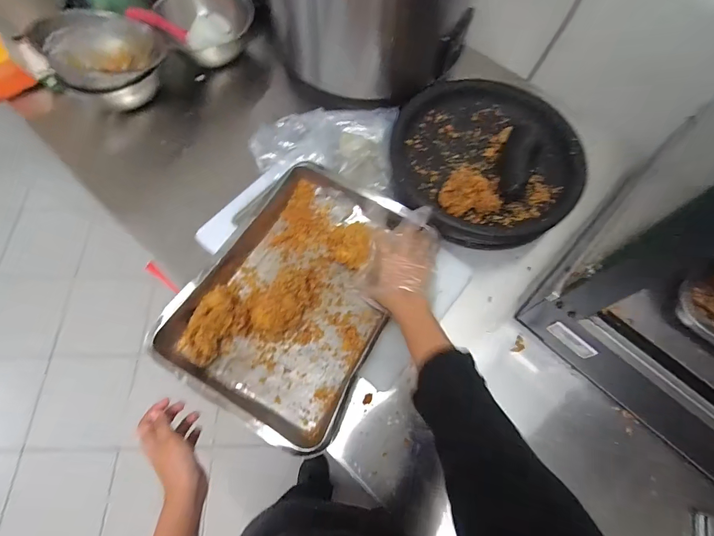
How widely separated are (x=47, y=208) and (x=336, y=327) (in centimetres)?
166.4

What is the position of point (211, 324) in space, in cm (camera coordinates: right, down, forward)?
(-20.0, 7.9, 50.5)

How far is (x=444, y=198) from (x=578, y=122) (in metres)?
0.387

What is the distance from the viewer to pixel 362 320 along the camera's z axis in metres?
0.559

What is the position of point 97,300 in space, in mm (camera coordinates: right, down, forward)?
(-956, 121, 1362)

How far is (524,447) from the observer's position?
1.018 ft

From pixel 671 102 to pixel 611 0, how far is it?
0.233m

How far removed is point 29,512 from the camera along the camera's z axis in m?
1.195

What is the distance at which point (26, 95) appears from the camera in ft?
2.456

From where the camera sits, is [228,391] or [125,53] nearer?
[228,391]

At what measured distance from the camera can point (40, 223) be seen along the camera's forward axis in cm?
152.5

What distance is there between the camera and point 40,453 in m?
1.217

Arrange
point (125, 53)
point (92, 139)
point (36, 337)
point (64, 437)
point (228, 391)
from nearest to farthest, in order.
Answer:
point (228, 391) < point (125, 53) < point (92, 139) < point (64, 437) < point (36, 337)

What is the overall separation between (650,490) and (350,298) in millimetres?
488

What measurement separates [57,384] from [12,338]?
0.402m

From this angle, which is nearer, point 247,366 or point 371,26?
point 247,366

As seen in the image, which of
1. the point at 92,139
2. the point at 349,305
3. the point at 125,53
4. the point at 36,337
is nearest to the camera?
the point at 349,305

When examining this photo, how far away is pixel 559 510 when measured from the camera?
0.864 ft

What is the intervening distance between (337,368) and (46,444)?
1317 mm

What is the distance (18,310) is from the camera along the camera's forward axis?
1490mm

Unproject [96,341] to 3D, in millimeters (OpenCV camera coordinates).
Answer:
(-956, 271, 1356)

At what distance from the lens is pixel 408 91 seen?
71.1 centimetres

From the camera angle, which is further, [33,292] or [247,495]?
[33,292]
